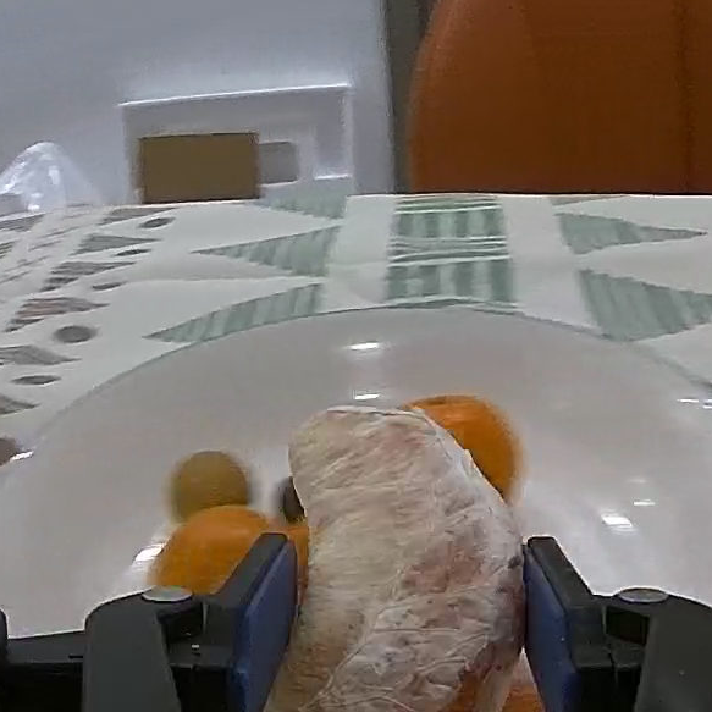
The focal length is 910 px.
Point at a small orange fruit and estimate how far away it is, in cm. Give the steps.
Location: (491, 431)
Edge pixels: (440, 396), (518, 470)
Size in pixels = sqrt((518 - 440)^2 + (470 - 396)^2) = 108 px
Actual size ≈ 2.9 cm
Distance = focal length * actual size / size in pixels = 910 * 2.9 / 108 = 24.4 cm
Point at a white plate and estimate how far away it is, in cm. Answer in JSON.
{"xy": [646, 480], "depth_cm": 24.4}
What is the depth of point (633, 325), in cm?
36.4
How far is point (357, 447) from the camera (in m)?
0.156
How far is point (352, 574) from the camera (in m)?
0.130
